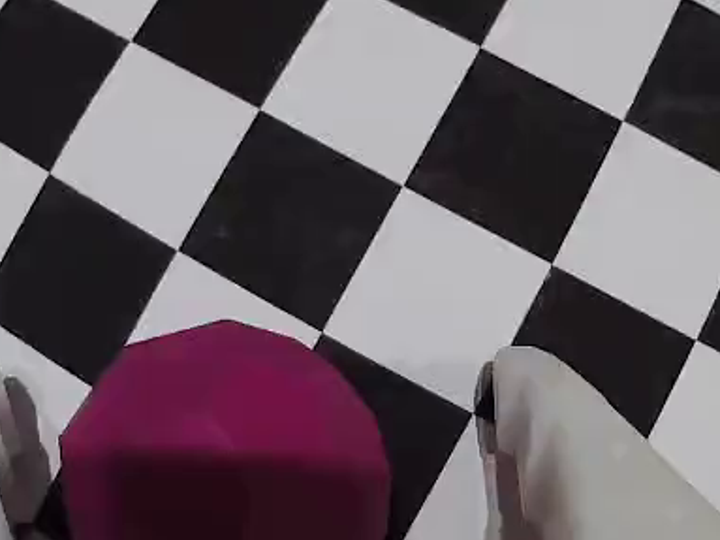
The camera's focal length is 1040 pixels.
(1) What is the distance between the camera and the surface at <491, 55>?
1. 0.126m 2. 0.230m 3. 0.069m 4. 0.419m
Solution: 1
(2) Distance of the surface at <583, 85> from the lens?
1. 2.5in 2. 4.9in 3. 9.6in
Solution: 2
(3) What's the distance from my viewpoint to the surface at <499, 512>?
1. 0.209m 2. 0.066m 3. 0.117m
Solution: 3
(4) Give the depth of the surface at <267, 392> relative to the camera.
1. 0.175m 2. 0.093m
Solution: 2
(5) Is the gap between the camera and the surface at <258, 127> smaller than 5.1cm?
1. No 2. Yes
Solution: 1
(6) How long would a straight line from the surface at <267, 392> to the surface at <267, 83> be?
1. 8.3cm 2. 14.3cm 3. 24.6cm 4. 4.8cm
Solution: 4
